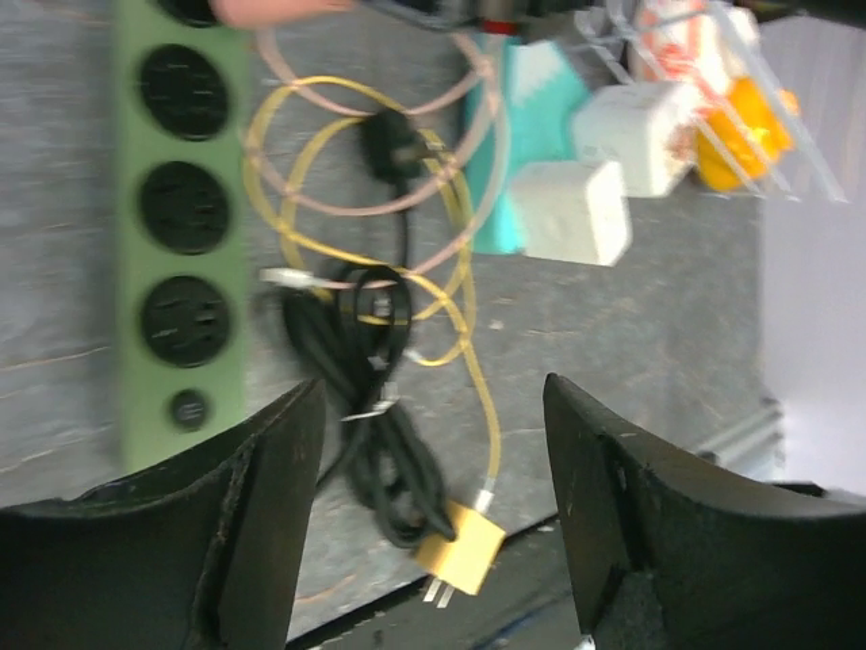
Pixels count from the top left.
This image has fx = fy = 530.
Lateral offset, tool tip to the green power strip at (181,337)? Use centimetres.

10.0 cm left

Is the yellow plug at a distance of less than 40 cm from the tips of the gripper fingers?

Yes

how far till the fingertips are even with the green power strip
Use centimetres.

4.8 cm

